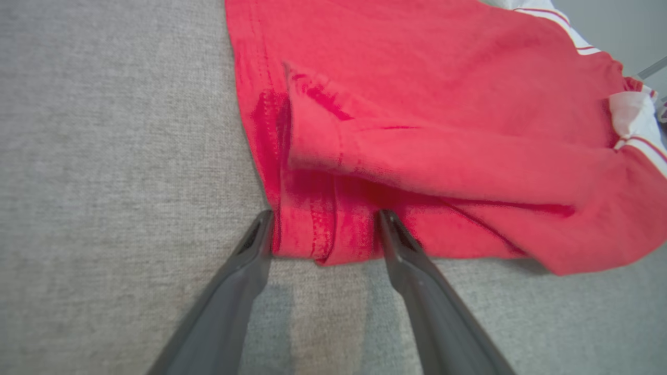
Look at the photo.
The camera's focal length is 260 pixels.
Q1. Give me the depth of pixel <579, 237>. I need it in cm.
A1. 13.2 centimeters

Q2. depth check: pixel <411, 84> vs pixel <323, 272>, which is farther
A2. pixel <411, 84>

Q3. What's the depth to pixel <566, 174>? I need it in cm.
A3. 13.3 centimeters

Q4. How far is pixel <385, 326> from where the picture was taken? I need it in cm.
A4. 10.0 centimeters

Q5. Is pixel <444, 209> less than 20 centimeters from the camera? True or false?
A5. true

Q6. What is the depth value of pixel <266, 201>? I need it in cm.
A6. 10.2 centimeters

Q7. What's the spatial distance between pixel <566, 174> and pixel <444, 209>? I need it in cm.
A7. 7.6 centimeters

